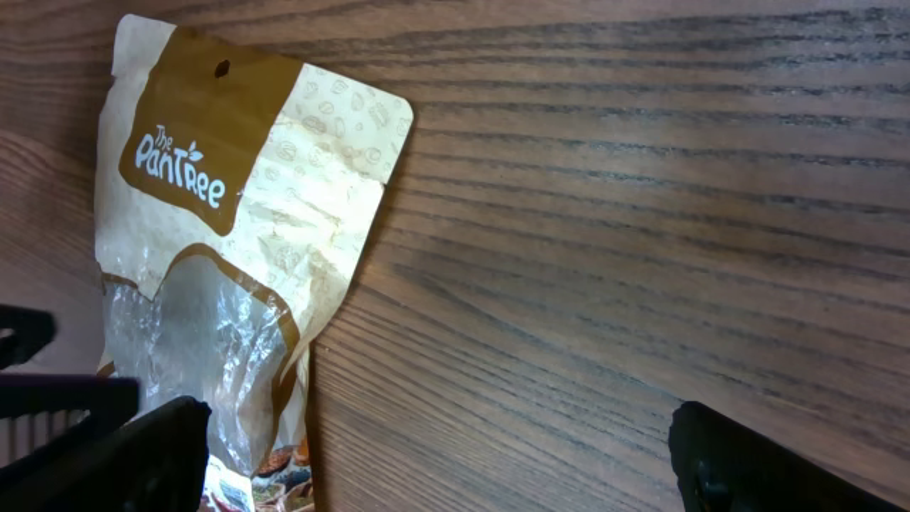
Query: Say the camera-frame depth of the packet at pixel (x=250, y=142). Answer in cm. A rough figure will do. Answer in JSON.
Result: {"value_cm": 16}
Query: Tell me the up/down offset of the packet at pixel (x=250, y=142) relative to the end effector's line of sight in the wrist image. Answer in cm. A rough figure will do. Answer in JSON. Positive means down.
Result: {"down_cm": -4}
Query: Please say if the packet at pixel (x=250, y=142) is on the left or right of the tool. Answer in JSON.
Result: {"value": "left"}
